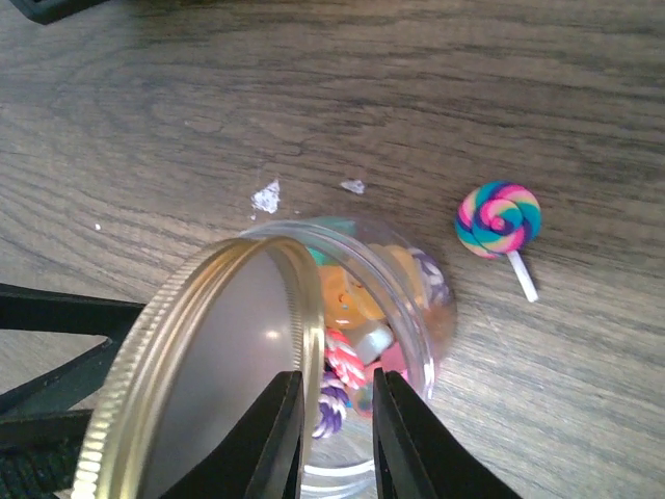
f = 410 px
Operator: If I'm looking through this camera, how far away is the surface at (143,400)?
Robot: Roughly 7.2 cm from the viewpoint.
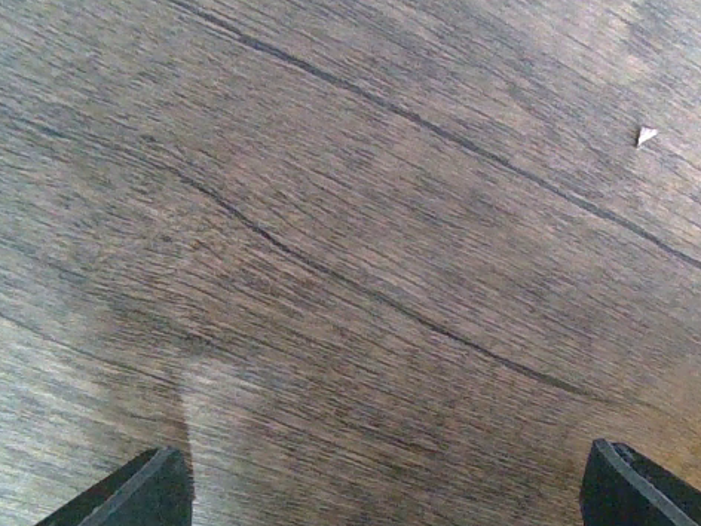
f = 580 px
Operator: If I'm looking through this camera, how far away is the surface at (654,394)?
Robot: Roughly 11.4 cm from the viewpoint.
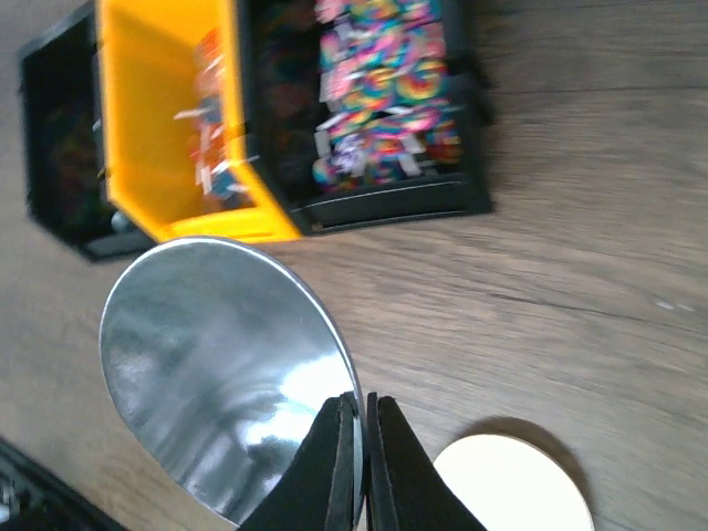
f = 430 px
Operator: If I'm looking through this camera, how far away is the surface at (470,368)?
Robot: Roughly 25.3 cm from the viewpoint.
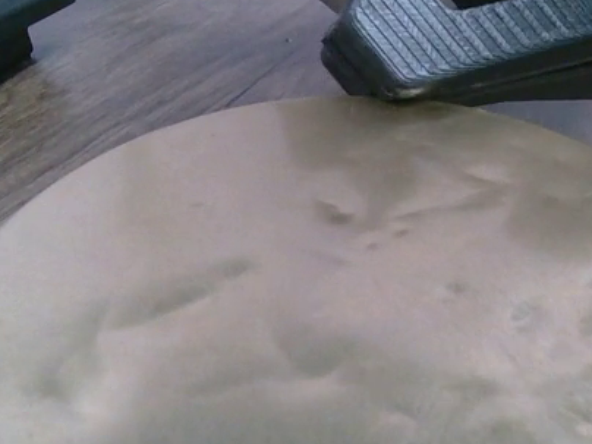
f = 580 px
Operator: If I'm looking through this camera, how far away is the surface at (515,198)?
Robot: Roughly 7.2 cm from the viewpoint.
